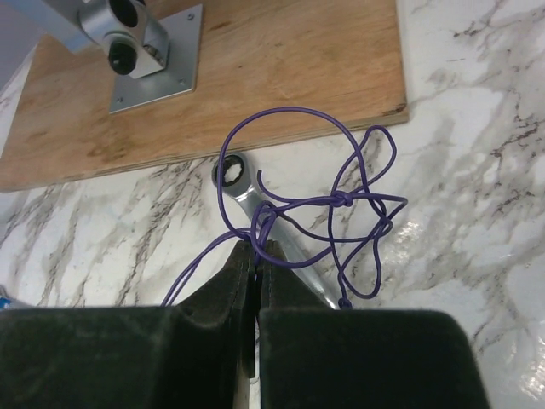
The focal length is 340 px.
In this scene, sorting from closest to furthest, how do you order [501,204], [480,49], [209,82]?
[501,204] < [480,49] < [209,82]

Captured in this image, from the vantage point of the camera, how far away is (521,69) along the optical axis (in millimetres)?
201

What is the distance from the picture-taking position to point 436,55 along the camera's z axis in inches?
8.90

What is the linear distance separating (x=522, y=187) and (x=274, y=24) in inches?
8.60

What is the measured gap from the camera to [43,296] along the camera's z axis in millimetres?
304

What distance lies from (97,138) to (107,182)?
0.047 metres

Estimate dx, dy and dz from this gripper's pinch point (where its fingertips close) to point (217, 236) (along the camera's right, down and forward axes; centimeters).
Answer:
(-3.7, 0.3, 10.1)

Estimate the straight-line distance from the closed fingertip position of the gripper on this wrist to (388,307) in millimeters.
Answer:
91

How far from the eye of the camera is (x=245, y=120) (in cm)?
25.0

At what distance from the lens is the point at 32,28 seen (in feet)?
1.523

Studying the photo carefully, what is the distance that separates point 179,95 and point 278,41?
0.099 m

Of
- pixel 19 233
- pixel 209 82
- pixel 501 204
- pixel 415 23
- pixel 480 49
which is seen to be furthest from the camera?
pixel 19 233

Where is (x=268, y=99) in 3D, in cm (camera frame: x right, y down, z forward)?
(-0.5, -8.2, 25.6)

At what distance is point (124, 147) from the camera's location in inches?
12.00

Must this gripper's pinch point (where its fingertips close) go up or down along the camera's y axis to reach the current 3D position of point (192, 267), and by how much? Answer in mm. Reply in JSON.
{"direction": "down", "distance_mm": 25}

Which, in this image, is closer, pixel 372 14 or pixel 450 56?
pixel 450 56

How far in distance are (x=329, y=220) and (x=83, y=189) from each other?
253 mm

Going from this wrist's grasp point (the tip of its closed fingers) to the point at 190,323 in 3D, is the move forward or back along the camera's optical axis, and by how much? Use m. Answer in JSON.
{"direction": "back", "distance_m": 0.109}

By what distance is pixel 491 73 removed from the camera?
20.8 cm

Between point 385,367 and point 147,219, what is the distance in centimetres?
27.9

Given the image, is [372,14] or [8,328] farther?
[372,14]

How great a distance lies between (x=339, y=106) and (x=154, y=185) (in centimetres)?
17.0

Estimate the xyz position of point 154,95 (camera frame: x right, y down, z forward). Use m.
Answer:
(-0.110, -0.102, 0.305)

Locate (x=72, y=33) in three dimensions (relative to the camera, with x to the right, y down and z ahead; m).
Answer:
(-0.167, -0.143, 0.273)

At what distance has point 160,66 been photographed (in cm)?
30.2

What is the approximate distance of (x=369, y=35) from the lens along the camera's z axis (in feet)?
0.781

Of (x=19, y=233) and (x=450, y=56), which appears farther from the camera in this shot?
(x=19, y=233)
